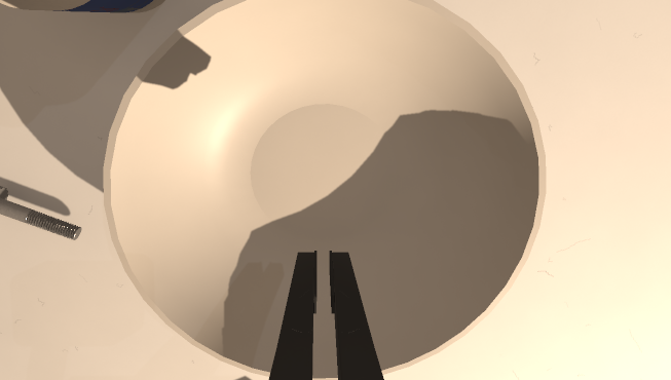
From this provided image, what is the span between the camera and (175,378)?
0.280m

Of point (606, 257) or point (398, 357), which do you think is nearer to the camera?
point (398, 357)

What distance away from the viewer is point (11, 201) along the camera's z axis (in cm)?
22.6

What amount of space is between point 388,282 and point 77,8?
191 millimetres

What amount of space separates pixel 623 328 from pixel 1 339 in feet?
1.303

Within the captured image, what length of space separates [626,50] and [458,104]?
9.7 cm

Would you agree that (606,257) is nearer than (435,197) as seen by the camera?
No

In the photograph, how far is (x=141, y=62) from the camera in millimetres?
202

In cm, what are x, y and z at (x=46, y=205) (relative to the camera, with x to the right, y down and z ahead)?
(-16.0, 0.9, 22.8)

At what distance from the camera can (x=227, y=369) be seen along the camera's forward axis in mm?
279

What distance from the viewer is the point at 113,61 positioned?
0.201m

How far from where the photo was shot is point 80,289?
0.820ft

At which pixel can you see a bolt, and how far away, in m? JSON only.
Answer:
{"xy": [0, 203], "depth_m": 0.214}

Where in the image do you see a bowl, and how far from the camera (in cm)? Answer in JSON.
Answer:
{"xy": [324, 167], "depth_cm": 22.5}

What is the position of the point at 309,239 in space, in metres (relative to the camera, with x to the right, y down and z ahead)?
(-0.015, 0.028, 0.241)

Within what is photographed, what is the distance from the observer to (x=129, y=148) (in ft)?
0.569

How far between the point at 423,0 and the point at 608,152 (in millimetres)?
153

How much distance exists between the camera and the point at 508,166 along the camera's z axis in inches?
7.62
